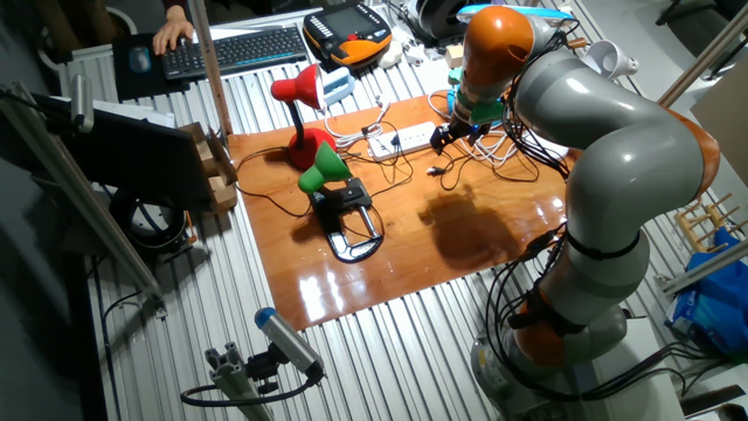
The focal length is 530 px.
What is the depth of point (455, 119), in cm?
120.7
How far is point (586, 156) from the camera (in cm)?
73.1
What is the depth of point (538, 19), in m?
1.004
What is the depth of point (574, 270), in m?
0.861
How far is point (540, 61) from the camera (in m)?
0.872
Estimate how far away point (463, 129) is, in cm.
120.7
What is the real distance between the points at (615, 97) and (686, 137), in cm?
12.7
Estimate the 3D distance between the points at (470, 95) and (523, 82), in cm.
22.2
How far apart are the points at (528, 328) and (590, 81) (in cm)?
43.4
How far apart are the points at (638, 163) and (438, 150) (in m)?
0.646
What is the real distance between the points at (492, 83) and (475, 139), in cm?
29.0
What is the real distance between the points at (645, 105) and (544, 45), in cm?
27.9
